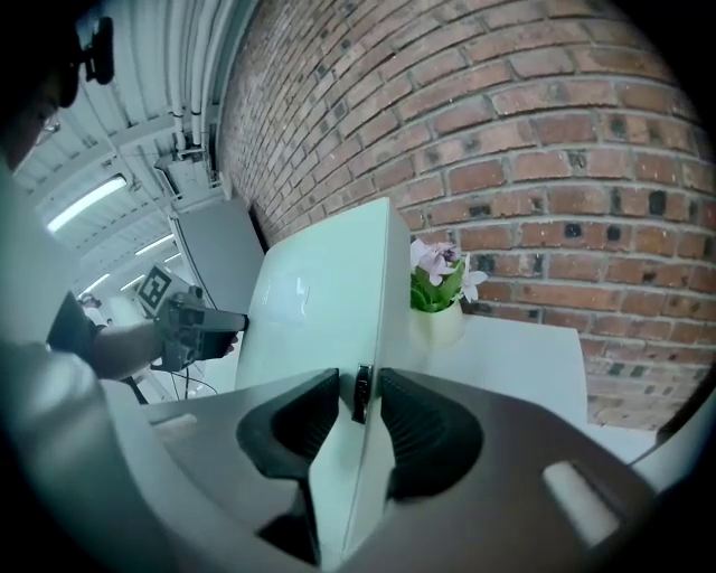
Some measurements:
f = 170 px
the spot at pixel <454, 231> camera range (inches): 12.8
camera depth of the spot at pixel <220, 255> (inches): 38.3
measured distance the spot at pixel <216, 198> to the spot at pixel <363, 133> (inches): 78.1
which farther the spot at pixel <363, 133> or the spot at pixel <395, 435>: spot at pixel <363, 133>
